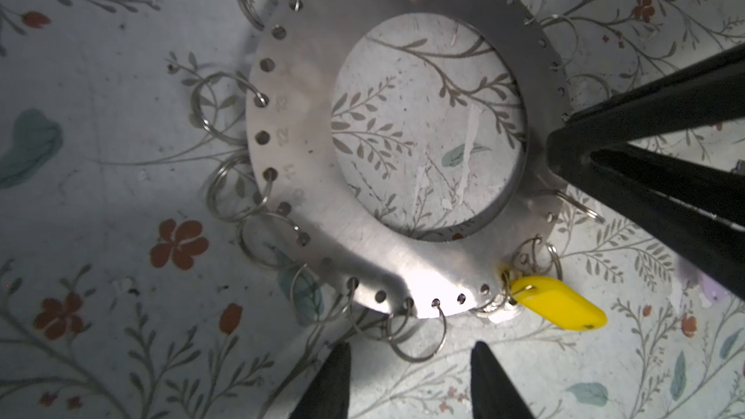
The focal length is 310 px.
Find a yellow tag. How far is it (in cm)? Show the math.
Location: (558, 302)
Opposite edges: (517, 279), (599, 327)
Size in pixels = √((599 − 517)² + (327 − 279)²) = 95 px
True size ≈ 4.2 cm
Distance from the camera = focal length × true size / size in pixels = 310 × 4.2 / 95 = 13.7 cm
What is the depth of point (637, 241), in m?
0.162
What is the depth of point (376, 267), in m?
0.115
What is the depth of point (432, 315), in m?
0.121
